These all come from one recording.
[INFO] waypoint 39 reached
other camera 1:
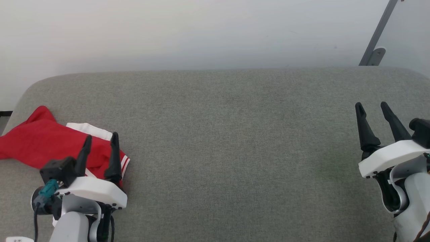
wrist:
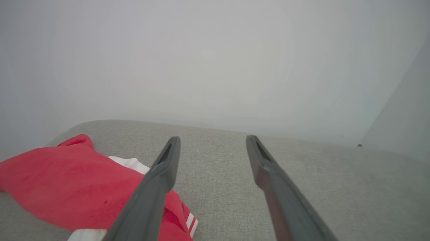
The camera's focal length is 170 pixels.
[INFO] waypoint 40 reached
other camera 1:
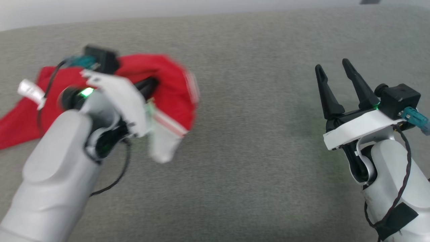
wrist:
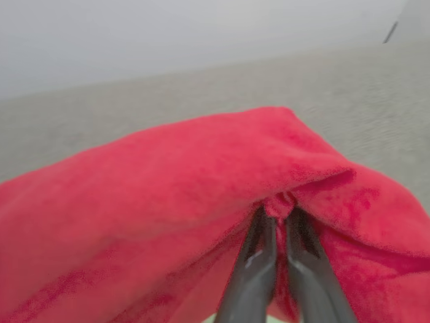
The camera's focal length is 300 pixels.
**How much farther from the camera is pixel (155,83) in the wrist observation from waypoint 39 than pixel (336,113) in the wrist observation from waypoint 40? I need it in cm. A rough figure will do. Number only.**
23

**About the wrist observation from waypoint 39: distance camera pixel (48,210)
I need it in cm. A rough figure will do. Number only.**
19

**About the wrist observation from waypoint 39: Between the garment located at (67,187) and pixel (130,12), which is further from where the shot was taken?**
pixel (130,12)

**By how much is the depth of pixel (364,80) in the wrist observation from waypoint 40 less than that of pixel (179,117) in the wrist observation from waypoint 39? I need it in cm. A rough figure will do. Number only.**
25

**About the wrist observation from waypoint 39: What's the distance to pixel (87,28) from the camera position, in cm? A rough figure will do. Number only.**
45

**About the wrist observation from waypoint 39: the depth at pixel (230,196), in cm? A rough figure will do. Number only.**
27

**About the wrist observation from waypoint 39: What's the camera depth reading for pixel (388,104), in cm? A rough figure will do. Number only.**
62

